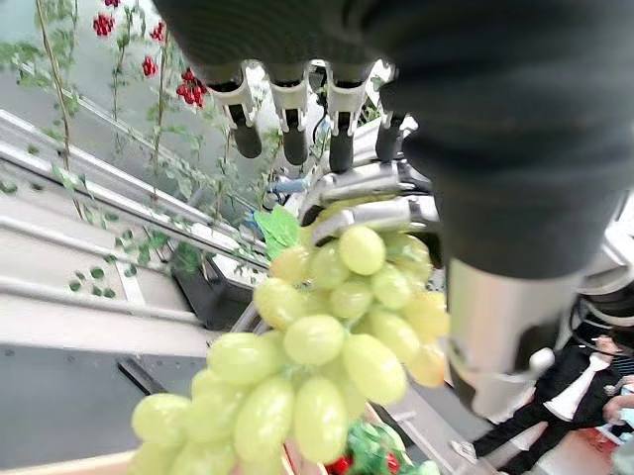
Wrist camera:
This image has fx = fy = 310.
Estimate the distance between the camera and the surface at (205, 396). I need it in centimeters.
13.9 cm or so.
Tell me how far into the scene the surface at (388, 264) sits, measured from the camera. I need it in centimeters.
The camera is 17.4 cm from the surface at (388, 264).
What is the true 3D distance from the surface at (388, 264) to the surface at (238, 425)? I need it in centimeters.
About 10.7 cm apart.
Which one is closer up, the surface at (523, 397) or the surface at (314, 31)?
The closer one is the surface at (314, 31).
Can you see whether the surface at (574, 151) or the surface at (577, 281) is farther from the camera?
It's the surface at (577, 281).
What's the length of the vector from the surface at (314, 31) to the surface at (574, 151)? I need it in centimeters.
It comes to 5.5 cm.
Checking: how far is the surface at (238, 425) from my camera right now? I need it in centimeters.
About 13.0 cm from the camera.
